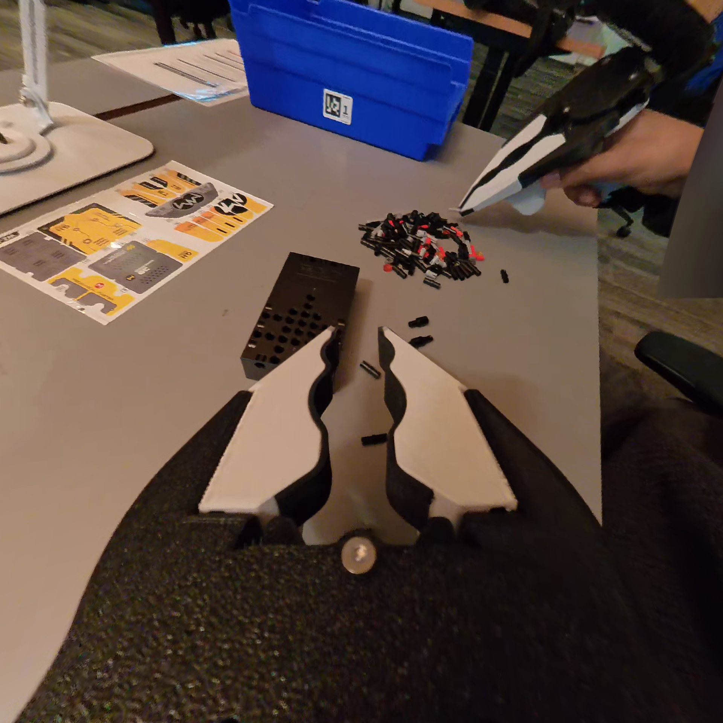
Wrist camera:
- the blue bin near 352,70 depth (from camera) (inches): 14
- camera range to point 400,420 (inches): 4
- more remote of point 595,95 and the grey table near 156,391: point 595,95
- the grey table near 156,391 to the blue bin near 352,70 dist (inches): 17
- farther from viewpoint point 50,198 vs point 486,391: point 50,198
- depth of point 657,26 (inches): 8
